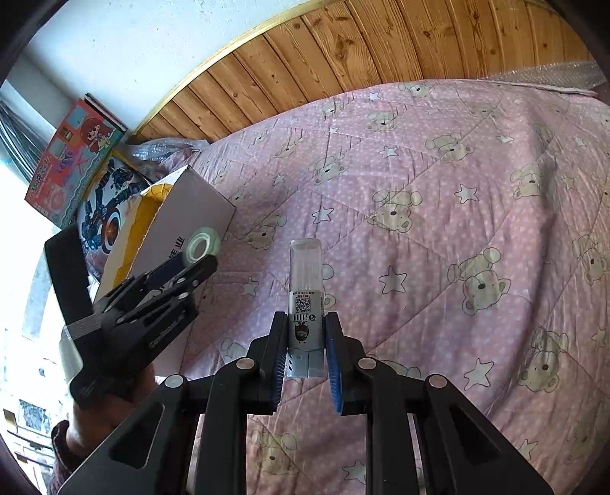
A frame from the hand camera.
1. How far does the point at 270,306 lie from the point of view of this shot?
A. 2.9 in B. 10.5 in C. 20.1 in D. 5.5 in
B.
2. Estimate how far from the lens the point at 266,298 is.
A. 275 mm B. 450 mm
A.
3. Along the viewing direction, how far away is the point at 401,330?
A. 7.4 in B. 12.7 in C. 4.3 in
A.
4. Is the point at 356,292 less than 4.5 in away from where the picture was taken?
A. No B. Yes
A.
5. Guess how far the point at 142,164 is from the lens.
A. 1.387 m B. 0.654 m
B.
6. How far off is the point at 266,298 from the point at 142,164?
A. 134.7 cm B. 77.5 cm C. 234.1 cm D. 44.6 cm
B.
